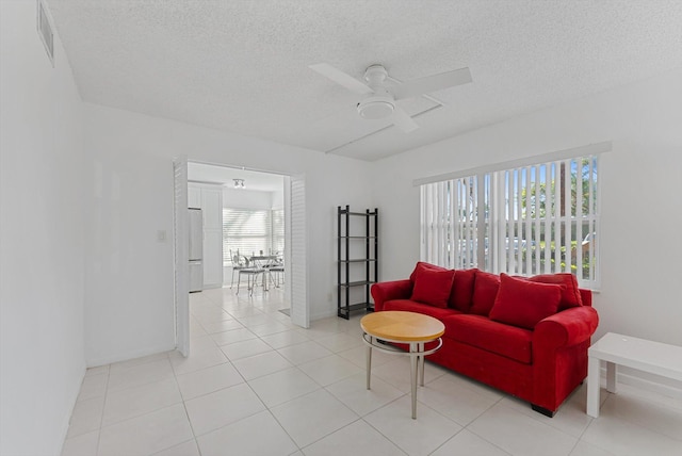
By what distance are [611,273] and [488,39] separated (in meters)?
2.29

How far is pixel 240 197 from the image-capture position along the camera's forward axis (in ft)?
25.3

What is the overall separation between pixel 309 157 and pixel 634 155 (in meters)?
3.60

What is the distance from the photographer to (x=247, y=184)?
714cm

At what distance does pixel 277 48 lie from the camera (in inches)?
80.7

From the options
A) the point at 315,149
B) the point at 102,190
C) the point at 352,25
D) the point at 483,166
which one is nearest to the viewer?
the point at 352,25

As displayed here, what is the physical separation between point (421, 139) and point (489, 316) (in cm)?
238

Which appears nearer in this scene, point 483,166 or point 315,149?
point 483,166

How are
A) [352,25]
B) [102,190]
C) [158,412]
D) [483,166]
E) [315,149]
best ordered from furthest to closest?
1. [315,149]
2. [483,166]
3. [102,190]
4. [158,412]
5. [352,25]

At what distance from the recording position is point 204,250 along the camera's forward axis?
6816mm

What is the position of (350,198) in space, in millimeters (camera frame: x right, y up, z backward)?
(151, 487, -4969)

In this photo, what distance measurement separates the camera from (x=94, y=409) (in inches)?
86.7

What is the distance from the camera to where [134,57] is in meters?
2.17

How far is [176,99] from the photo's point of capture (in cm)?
282

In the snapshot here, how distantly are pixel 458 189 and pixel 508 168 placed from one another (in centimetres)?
69

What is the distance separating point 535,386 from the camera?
2.16 metres

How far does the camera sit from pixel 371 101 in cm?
214

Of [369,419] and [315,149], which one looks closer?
[369,419]

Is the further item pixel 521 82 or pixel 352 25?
pixel 521 82

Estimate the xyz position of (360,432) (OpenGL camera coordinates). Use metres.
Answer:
(0.13, -1.33, -1.95)

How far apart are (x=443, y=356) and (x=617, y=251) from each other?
179 cm

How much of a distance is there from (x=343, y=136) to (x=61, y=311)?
324 cm

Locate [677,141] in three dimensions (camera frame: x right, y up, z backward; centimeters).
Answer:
(268, 69, -238)
